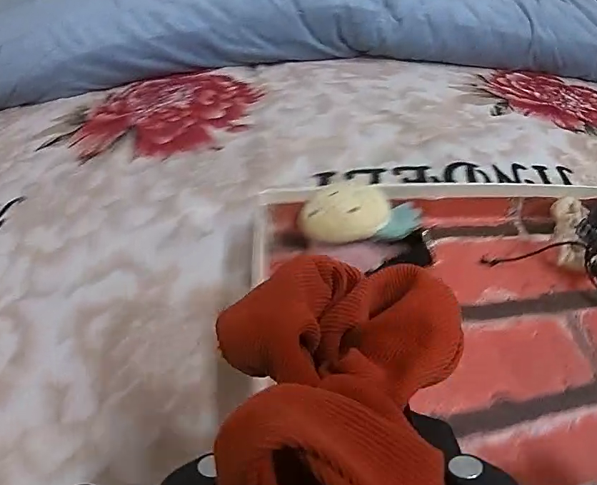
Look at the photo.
Relative to the camera, the orange scrunchie @ <338, 434> sits at a depth of 68 millimeters.
The depth of the cream round charm @ <341, 213> is 271 millimeters.
The spot at pixel <186, 406> sits 221 millimeters from the camera.
The spot at pixel <181, 426> lies at roughly 211 millimeters from the camera.
